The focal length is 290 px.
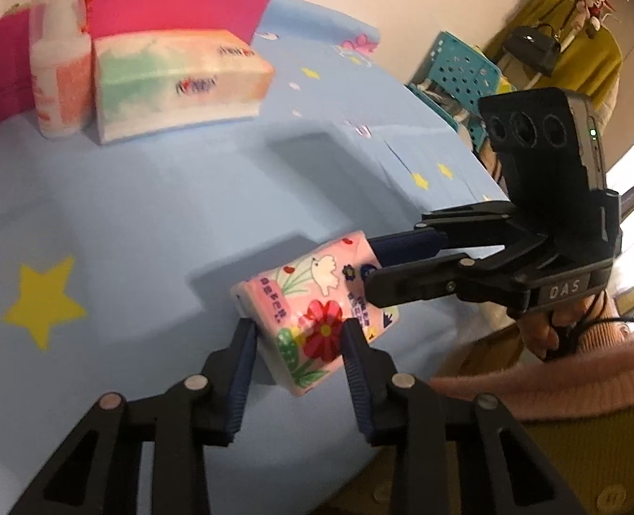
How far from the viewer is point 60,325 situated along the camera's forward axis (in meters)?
0.09

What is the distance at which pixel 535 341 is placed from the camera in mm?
167

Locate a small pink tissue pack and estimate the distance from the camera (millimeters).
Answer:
(310, 317), 120 millimeters

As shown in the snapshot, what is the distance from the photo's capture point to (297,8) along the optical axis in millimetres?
359

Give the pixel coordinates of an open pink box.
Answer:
[177, 9]

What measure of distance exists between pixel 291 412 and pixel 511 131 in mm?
202

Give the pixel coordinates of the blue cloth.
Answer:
(144, 222)

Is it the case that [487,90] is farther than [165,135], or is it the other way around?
[487,90]

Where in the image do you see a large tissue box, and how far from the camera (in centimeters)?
(177, 80), 13.9 centimeters

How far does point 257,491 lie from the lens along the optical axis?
9.7 cm

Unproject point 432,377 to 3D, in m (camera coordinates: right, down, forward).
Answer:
(0.076, 0.078, 0.168)

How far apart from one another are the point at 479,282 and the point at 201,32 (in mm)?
255

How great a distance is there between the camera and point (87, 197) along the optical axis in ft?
0.41

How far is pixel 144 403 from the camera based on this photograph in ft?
0.21

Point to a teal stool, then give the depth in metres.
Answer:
(461, 71), 0.637 metres

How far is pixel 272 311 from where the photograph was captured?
0.373ft

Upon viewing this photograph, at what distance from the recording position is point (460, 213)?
18.8 cm

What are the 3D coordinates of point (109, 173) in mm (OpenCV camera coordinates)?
(-124, -52, 139)

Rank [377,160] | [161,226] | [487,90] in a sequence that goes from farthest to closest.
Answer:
[487,90]
[377,160]
[161,226]

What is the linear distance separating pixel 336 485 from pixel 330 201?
0.593ft

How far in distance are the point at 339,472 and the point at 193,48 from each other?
266 mm

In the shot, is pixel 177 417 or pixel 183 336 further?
pixel 183 336
